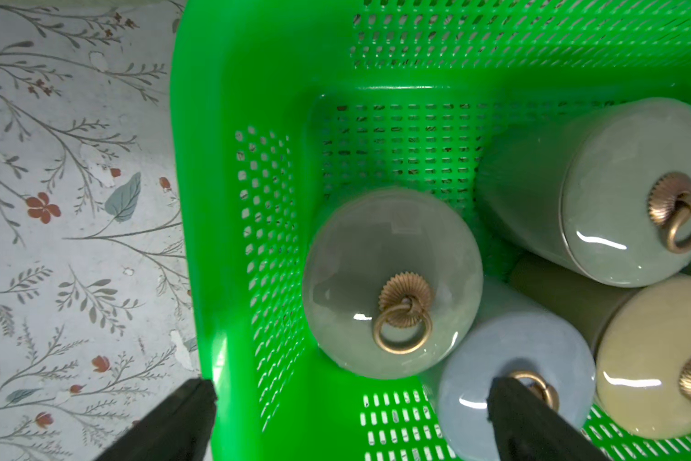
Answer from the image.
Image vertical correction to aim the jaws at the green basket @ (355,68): Up.
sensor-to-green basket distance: 176 mm.
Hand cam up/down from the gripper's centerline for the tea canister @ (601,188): Up.
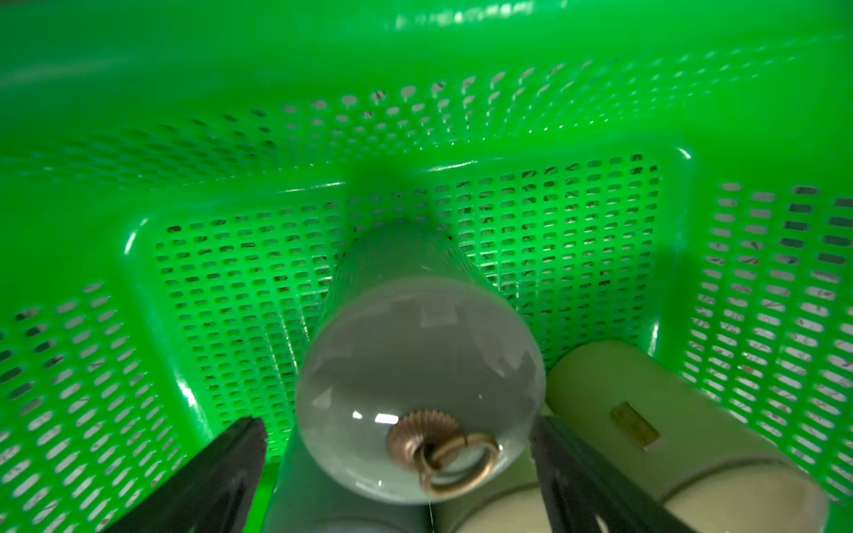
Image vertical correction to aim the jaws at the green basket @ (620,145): Up.
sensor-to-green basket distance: 149 mm.
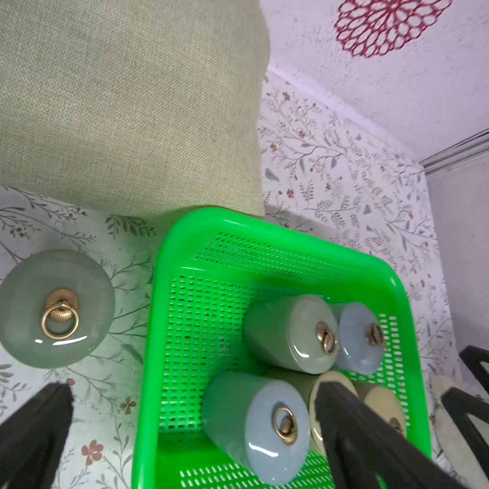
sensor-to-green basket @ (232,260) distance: 329 mm.
